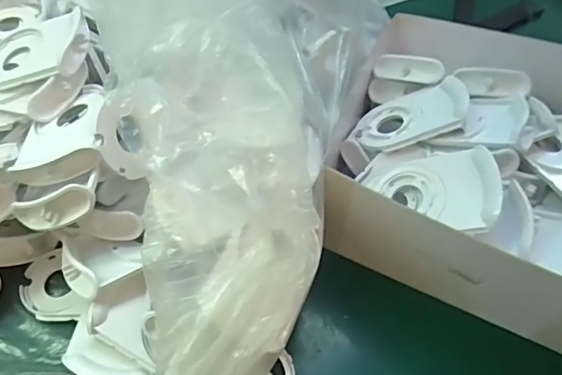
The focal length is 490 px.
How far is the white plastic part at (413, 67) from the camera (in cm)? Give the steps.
Opposite edges: (375, 64), (445, 73)
Real size ≈ 5.7 cm
Apparent size = sqrt((445 - 375)^2 + (73 - 64)^2) = 71 px
Depth = focal length * real size / apparent size = 490 * 5.7 / 71 = 39.3 cm
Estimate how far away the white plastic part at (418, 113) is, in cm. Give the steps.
Opposite edges: (357, 141), (468, 93)
Real size ≈ 9.3 cm
Apparent size = sqrt((468 - 357)^2 + (141 - 93)^2) = 121 px
Depth = focal length * real size / apparent size = 490 * 9.3 / 121 = 37.7 cm
